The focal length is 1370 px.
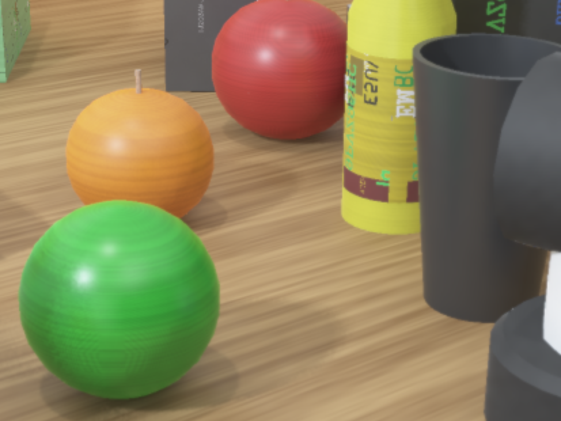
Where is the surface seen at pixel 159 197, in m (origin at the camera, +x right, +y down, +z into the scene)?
(-0.051, -0.005, 0.588)

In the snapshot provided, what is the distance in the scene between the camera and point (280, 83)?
0.692 metres

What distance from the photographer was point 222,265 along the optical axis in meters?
0.578

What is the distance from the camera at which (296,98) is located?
69.5cm

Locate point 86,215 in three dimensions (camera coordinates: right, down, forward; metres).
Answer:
(-0.063, 0.002, 0.452)

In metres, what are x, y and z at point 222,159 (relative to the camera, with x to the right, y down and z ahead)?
(-0.029, -0.026, 0.702)

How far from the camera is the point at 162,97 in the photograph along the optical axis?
1.971 feet

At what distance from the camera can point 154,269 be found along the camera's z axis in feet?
1.441

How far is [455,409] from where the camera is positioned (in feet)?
1.529

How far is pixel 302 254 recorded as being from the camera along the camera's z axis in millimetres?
590

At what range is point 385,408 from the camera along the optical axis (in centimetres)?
46.7

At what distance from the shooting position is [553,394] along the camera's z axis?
0.413m
